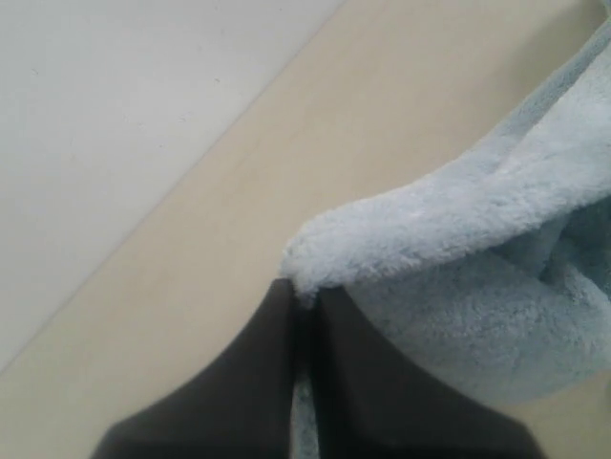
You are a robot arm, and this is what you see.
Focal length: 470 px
the spot at [56, 79] depth from viewpoint = 40.1 cm
estimated depth of the spot at [350, 39] = 45.1 cm
the spot at [89, 275] distance from lens = 54.5 cm
camera range to the spot at [405, 119] = 36.9 cm
the spot at [420, 81] vs the spot at [290, 53] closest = the spot at [420, 81]
depth reading for the spot at [328, 426] = 8.2 cm
